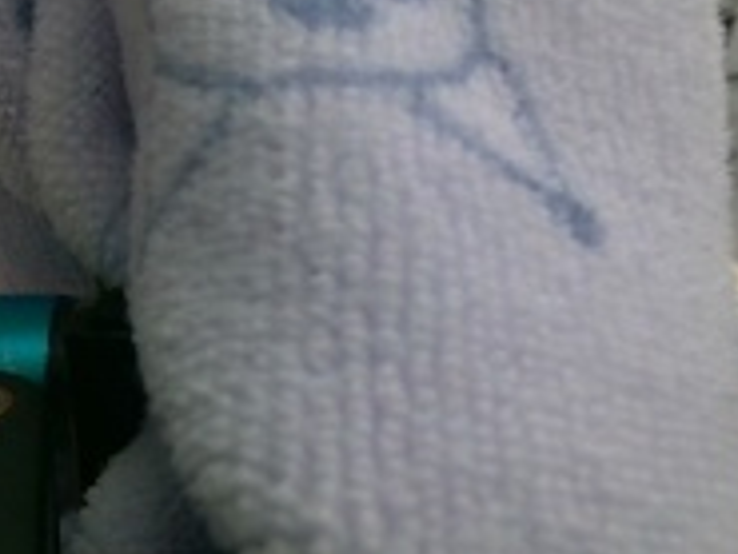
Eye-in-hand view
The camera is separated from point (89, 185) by 7.6 cm.
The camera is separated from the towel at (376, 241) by 5.5 cm.
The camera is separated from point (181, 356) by 5.6 cm.
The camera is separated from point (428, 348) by 5.4 cm.
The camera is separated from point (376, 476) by 5.2 cm.
